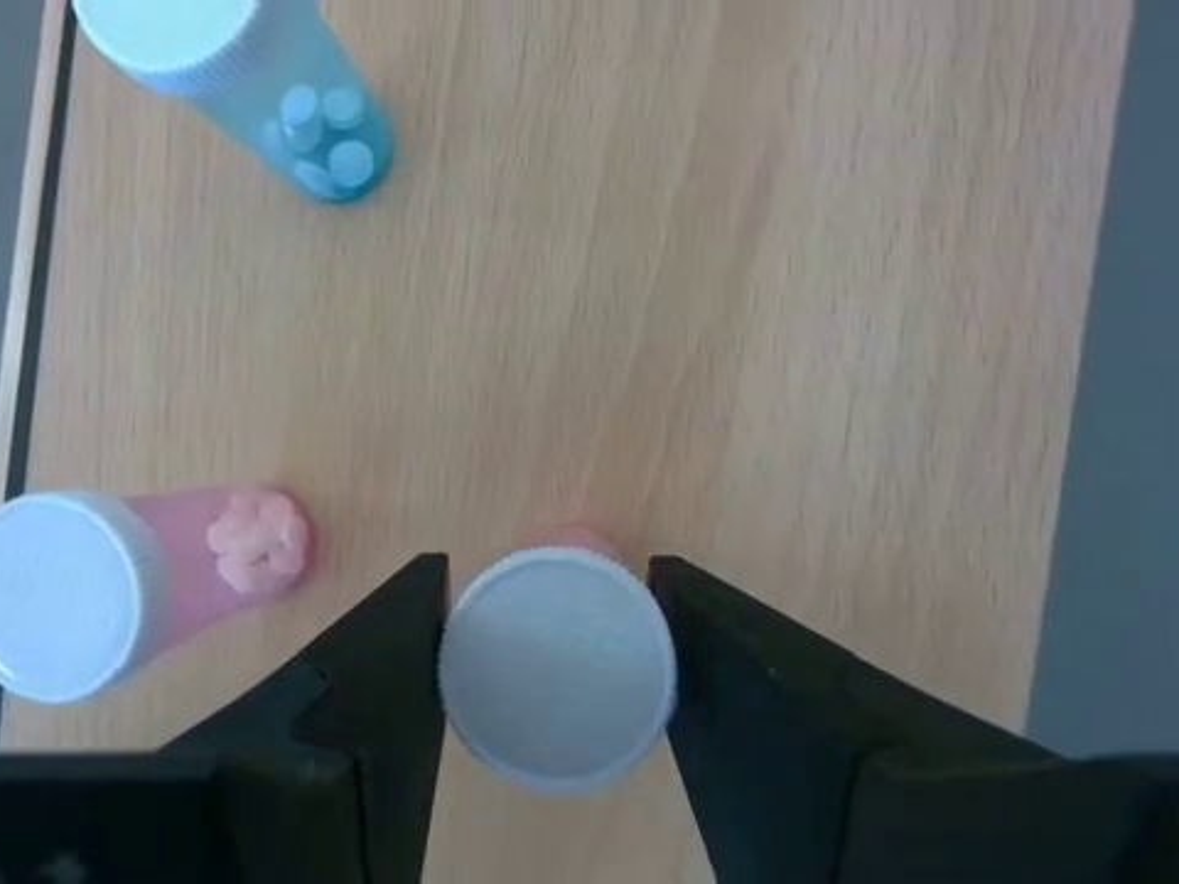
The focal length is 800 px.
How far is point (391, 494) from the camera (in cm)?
15.2
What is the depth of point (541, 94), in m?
0.147
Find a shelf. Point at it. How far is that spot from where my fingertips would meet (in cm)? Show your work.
Where the fingertips would meet: at (552, 590), depth ≈ 11.0 cm
Shelf: at (794, 293), depth ≈ 14.0 cm
Forward = object depth - fingertip depth = 14.0 - 11.0 = 3.0 cm
Right of the fingertips ≈ 4.5 cm
Down from the fingertips ≈ -4.7 cm
Total distance = sqrt(forward^2 + right^2 + down^2) = sqrt(3.0^2 + 4.5^2 + (-4.7)^2) = 7.2 cm
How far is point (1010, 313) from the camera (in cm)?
13.4
